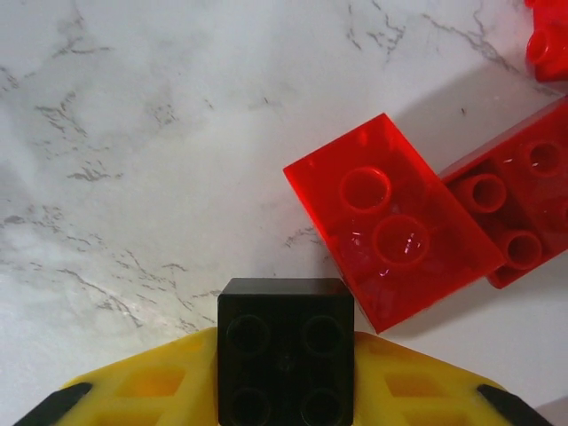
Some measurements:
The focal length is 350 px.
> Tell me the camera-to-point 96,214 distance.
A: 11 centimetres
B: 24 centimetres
A
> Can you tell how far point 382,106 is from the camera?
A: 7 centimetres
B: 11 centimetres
B
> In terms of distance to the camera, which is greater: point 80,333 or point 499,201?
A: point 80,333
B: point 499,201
A
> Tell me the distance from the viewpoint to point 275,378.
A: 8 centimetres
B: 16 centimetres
A
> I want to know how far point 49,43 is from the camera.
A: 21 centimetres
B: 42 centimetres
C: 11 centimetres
C
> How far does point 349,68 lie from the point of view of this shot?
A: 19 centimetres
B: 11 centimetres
B
